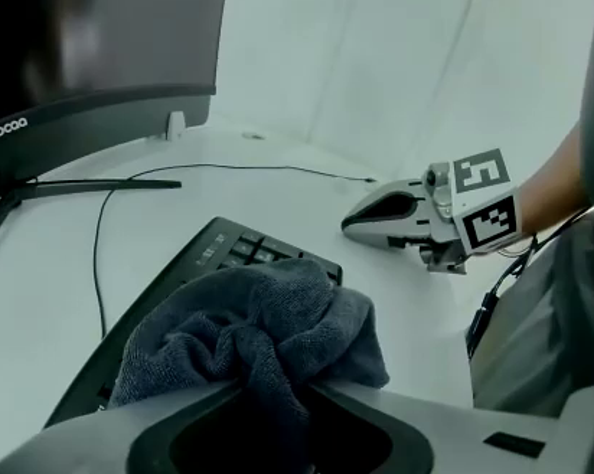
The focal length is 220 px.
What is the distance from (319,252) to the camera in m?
0.241

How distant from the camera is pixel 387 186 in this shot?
286 millimetres

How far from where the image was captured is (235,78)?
0.622 m

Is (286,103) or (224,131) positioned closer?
(224,131)

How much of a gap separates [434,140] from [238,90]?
603 mm

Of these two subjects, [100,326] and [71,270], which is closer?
[100,326]

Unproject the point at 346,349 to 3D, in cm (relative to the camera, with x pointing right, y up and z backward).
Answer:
(2.7, -5.7, -10.3)

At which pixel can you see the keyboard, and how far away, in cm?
(237, 247), 17.9 cm

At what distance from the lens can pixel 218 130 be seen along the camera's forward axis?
21.77 inches

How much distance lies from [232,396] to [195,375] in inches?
0.87

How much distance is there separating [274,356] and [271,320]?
1.9 cm

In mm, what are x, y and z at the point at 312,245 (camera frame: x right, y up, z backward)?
(17, -10, -248)

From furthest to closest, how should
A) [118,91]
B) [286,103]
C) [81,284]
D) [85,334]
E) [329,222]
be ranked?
[286,103] → [329,222] → [118,91] → [81,284] → [85,334]

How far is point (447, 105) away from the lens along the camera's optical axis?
1.688ft

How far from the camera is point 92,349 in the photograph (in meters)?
0.091

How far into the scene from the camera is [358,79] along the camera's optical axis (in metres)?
0.553

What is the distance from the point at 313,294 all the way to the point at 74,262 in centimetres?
20.0

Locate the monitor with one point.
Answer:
(5, 131)

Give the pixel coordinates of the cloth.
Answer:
[240, 330]

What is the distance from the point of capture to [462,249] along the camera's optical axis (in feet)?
0.706
